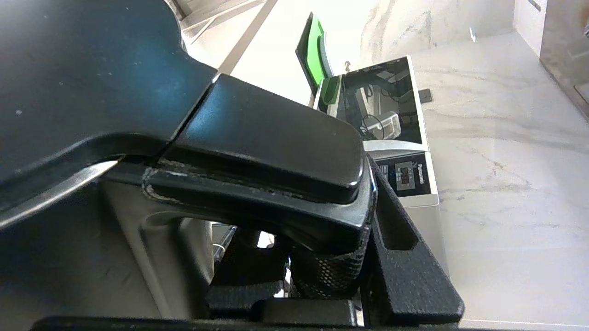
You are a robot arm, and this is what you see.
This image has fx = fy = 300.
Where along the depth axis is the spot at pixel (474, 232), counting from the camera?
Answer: 811 mm
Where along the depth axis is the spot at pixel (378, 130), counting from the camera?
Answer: 652 mm
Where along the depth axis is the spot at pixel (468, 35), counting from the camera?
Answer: 1433 mm
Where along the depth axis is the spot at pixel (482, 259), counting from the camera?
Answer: 760 mm
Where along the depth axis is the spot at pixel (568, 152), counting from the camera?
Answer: 856 mm
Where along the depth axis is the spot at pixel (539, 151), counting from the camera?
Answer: 896 mm
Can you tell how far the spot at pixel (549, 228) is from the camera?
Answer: 746 mm
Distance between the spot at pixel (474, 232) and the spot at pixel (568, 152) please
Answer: 375 mm
